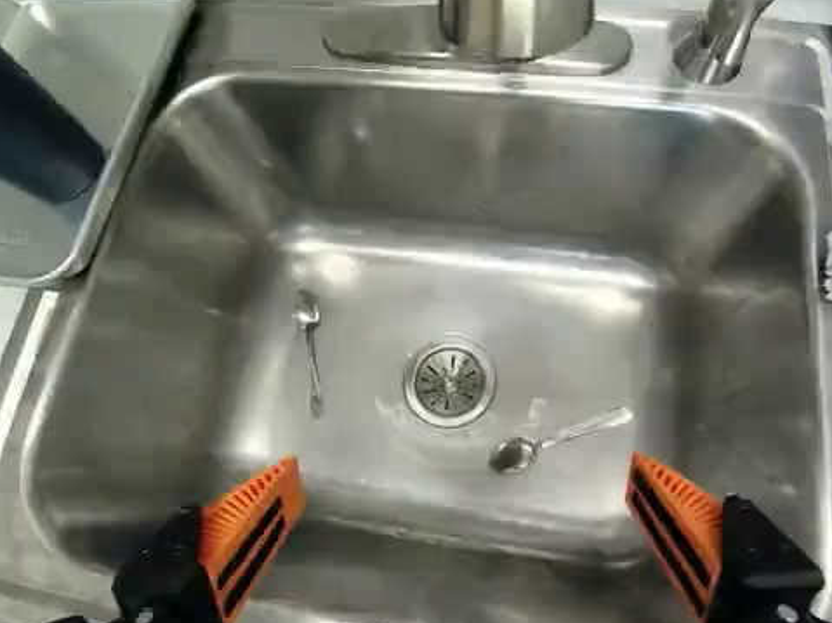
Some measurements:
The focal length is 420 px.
20 cm wide hole, the drain located at [450, 375] pass or not
Return JSON.
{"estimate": true}

how far away is the drain located at [450, 375] from the camera in this shot
Use cm. Return JSON.
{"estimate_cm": 49.0}

At what distance from the camera does the faucet located at [709, 54] appear? Use cm. Return JSON.
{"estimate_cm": 31.9}

